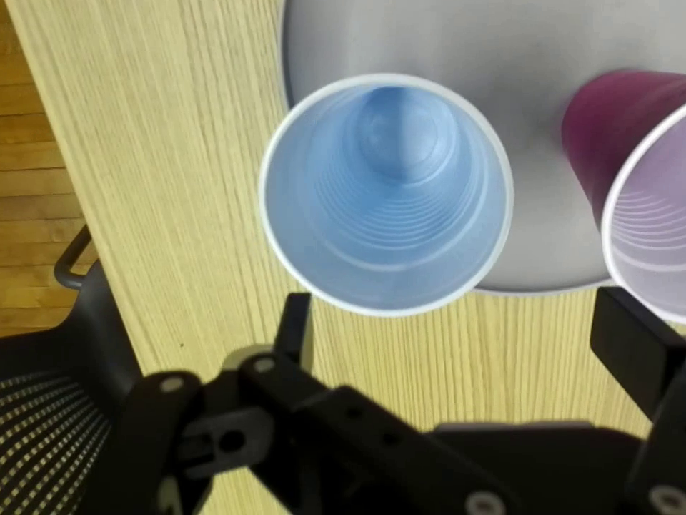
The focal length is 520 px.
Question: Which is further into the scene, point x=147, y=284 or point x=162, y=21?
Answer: point x=147, y=284

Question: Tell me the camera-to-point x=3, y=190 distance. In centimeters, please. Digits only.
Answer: 116.3

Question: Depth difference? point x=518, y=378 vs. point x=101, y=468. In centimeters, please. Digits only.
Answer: 27.0

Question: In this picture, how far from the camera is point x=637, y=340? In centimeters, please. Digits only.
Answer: 13.4

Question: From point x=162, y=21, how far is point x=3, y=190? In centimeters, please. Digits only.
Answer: 108.5

